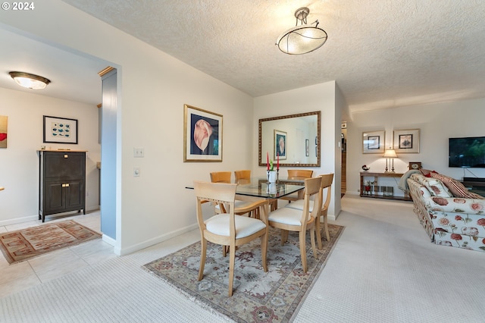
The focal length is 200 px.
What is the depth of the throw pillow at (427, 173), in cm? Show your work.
Edge pixels: (419, 170), (438, 173)
Actual size ≈ 34.9 cm
Apparent size = sqrt((438 - 419)^2 + (173 - 170)^2) = 19 px
Depth = focal length * actual size / apparent size = 200 * 34.9 / 19 = 367.4 cm
